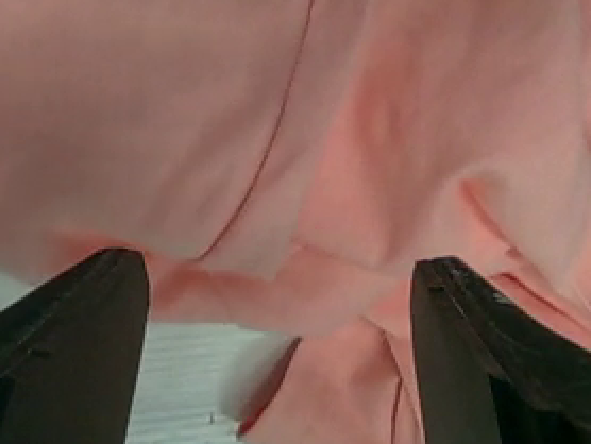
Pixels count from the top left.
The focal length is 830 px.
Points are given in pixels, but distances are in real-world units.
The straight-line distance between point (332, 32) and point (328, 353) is 13.2 cm.
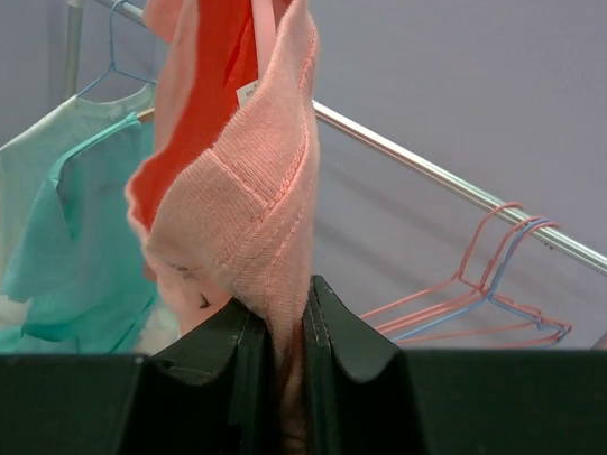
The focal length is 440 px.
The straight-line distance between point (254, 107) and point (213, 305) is 5.5 cm.
